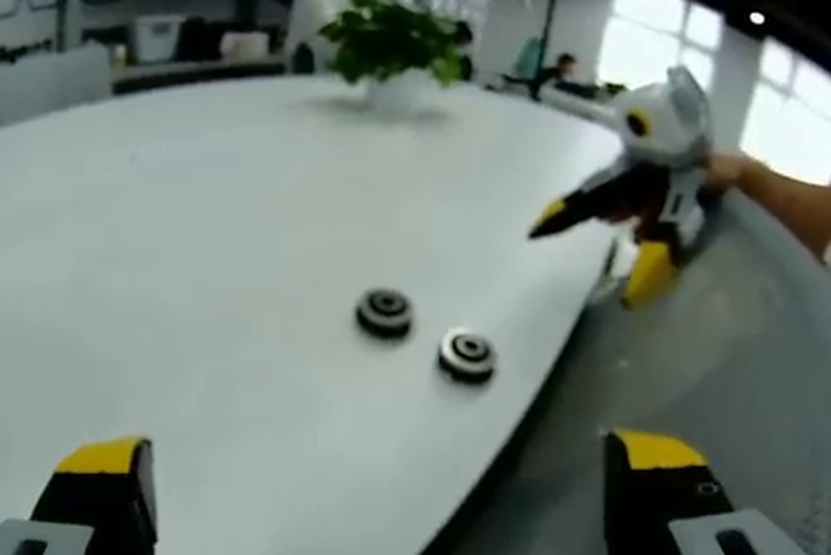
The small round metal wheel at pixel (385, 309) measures 4 cm across.
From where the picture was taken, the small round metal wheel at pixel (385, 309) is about 29 cm away.
